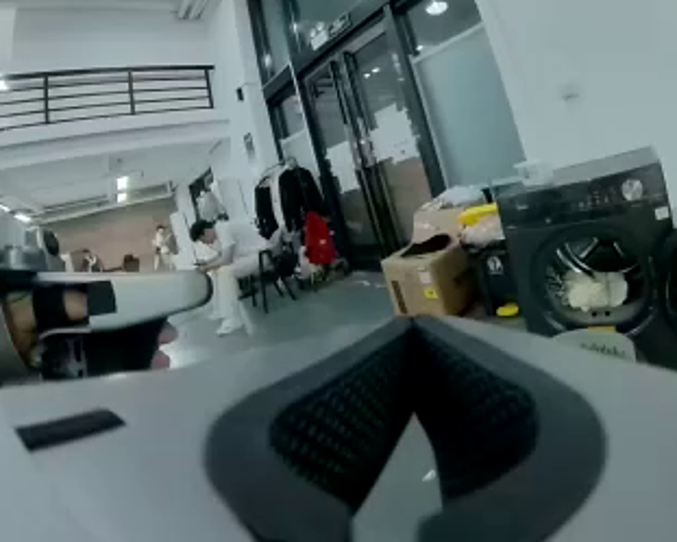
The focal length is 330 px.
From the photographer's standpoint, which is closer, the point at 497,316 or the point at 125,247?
the point at 497,316

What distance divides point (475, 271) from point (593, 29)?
157.6 centimetres

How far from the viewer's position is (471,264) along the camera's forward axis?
81.22 inches

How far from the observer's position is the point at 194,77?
471.4 cm

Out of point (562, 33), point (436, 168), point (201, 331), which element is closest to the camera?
point (562, 33)

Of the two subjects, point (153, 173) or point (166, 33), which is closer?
point (166, 33)

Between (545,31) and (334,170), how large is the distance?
2.79 meters

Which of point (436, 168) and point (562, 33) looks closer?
point (562, 33)

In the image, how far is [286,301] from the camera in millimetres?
3732

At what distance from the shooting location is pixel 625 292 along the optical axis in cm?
98.2

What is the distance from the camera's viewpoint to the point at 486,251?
1.80m

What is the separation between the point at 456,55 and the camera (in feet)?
6.66

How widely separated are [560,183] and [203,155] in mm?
5868

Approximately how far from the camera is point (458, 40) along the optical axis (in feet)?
6.41

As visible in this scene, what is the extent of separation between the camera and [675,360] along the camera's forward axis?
82.1 centimetres

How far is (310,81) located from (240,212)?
2.48m

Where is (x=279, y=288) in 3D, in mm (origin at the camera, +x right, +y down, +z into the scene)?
(-678, 210, 4000)

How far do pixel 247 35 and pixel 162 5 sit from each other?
1.92 meters

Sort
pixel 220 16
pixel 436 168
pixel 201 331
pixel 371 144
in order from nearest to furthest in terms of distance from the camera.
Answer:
pixel 436 168 < pixel 371 144 < pixel 201 331 < pixel 220 16

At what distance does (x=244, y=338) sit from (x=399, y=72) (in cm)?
273.6

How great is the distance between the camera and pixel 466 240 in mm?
1882

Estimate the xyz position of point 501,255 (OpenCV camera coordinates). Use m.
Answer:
(0.911, -0.045, 1.738)

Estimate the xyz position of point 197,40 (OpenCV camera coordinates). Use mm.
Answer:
(-2645, -3659, 4605)
